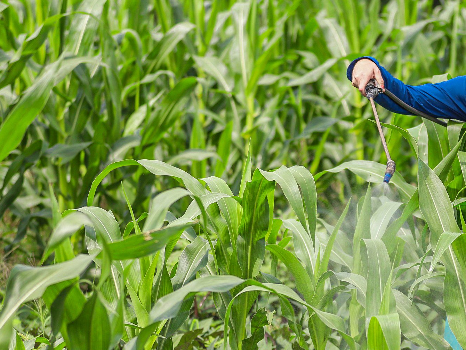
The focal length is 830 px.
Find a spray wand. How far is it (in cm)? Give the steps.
Pixel: (407, 107)
Edge pixels: (374, 78), (391, 178)
Apparent size = √((391 − 374)² + (178 − 78)²) = 101 px
Physical size ≈ 30.6 cm
Depth = focal length × physical size / apparent size = 830 × 30.6 / 101 = 251.5 cm
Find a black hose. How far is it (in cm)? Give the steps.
Pixel: (409, 107)
Edge pixels: (368, 82), (446, 125)
Apparent size = √((446 − 368)² + (125 − 82)²) = 89 px
Physical size ≈ 28.1 cm
Depth = focal length × physical size / apparent size = 830 × 28.1 / 89 = 262.1 cm
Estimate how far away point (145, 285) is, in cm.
221.2
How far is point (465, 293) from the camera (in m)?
2.217
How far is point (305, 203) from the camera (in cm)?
231.5
